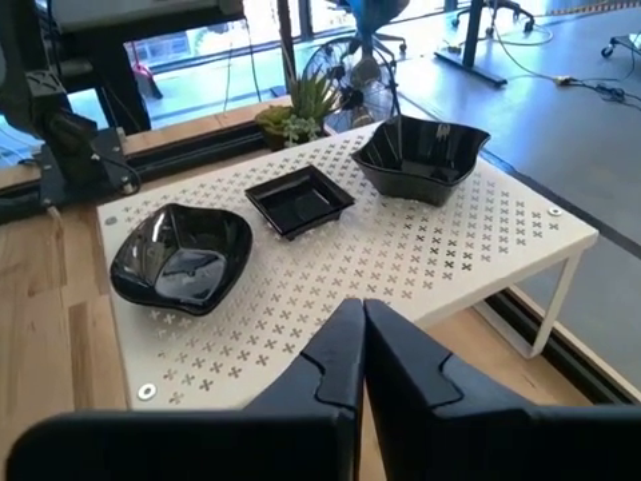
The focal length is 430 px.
Operator: What distance is the point at (598, 397) from the camera at? I need it in centimeters. Just the number.
Robot: 36.1
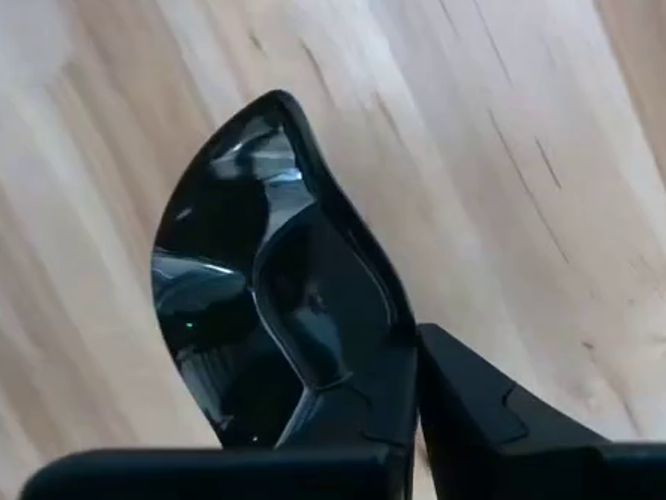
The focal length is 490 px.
Operator: What distance is the point at (527, 255) from the camera at? I need it in centimeters. Just the number.
Robot: 11.8
